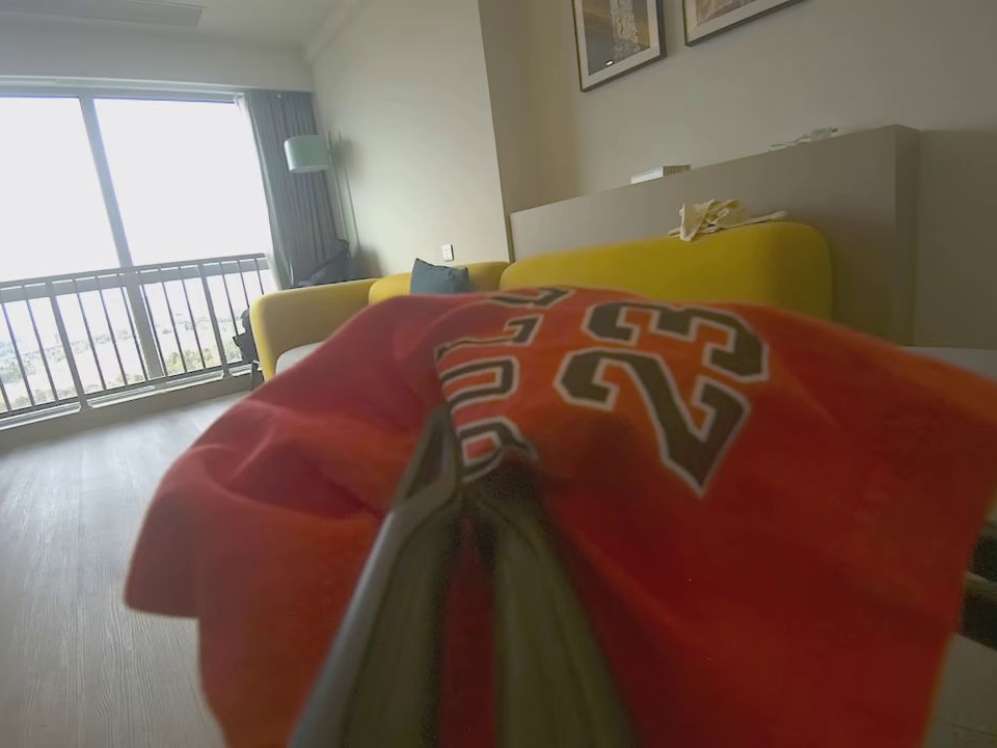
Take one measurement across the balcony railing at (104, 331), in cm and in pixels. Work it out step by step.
True size: about 71.7 cm
Opposite edges: (96, 271), (113, 395)
Size in the image = sqrt((113 - 96)^2 + (395 - 271)^2) = 125 px
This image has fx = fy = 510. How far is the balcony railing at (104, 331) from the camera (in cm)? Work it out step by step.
Depth = focal length * true size / size in the image = 510 * 71.7 / 125 = 292.5 cm
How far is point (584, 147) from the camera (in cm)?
208.6
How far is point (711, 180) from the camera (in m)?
1.496
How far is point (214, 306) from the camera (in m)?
3.262
